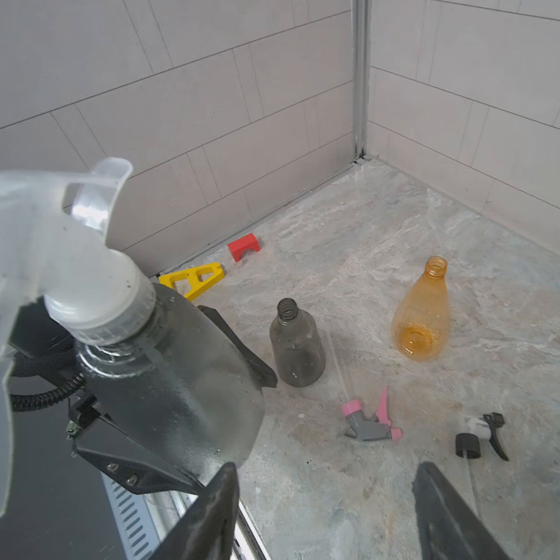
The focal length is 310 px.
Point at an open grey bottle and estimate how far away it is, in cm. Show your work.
Location: (296, 344)
Endpoints: (272, 348), (319, 335)
Apparent size = √((319 - 272)² + (348 - 335)²) = 49 px
Real size ≈ 7.0 cm
Depth = focal length · real size / apparent size = 310 · 7.0 / 49 = 44.3 cm
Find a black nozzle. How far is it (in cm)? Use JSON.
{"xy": [480, 434], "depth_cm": 44.3}
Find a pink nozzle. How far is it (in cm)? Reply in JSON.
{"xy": [369, 423], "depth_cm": 45.8}
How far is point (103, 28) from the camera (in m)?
0.481
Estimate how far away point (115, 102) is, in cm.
53.6
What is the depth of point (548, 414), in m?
0.465
